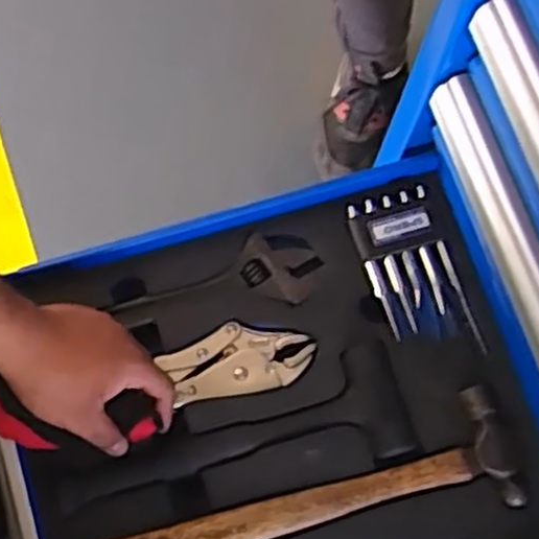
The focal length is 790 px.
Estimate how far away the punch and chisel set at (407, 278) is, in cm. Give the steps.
Edge pixels: (419, 182), (483, 352)
Real size: about 14.7 cm
Size in the image = sqrt((483 - 419)^2 + (352 - 182)^2) = 182 px
Depth = focal length * real size / size in the image = 790 * 14.7 / 182 = 63.8 cm
